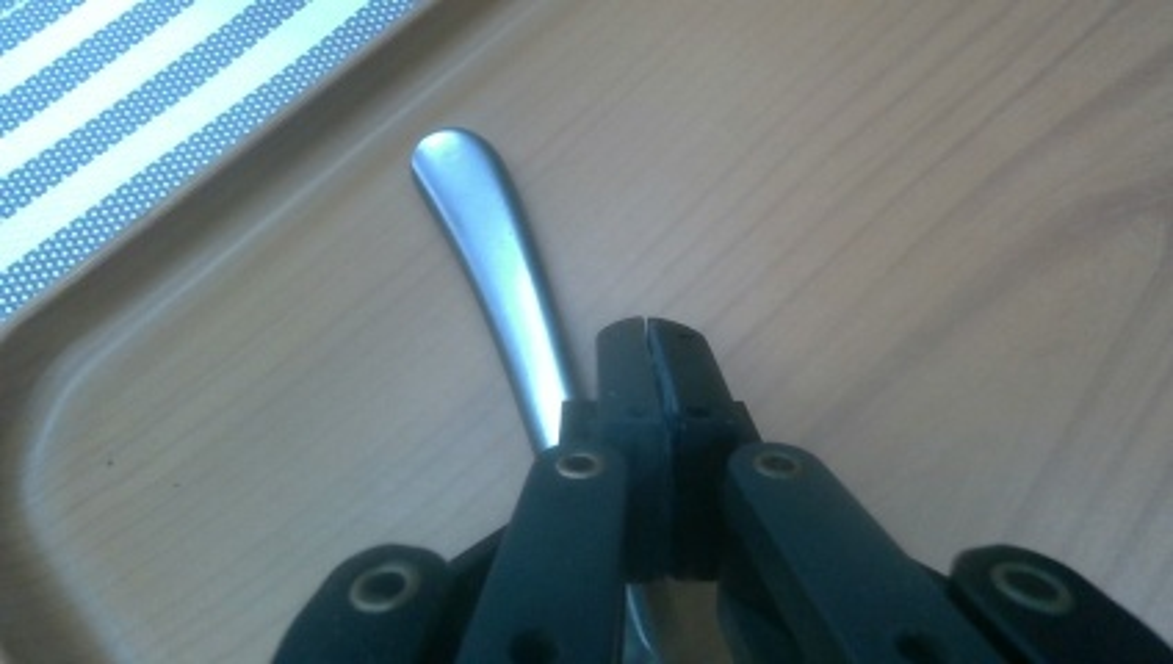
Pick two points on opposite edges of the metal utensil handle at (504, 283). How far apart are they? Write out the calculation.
Real size ≈ 1.3 cm
Edge pixels: (479, 295), (540, 268)
Size in the image = √((540 − 479)² + (295 − 268)²) = 67 px
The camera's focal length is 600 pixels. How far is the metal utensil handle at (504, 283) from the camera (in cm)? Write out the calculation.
Distance = focal length × real size / size in the image = 600 × 1.3 / 67 = 11.6 cm
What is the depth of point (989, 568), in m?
0.052
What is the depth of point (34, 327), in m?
0.113
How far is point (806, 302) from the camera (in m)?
0.118
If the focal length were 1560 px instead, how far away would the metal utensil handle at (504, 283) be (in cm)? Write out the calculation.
Distance = focal length × real size / size in the image = 1560 × 1.3 / 67 = 30.3 cm
